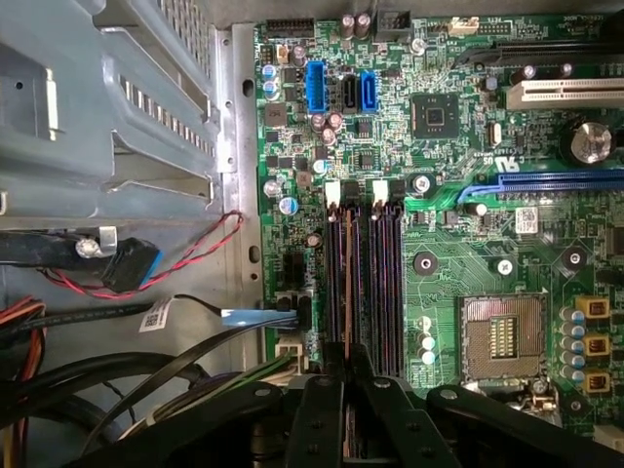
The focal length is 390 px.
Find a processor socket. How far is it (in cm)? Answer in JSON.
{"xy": [502, 336], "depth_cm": 19.2}
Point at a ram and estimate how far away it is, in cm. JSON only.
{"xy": [348, 283], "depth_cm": 17.5}
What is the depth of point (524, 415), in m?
0.10
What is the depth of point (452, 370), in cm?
19.3
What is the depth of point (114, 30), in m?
0.09
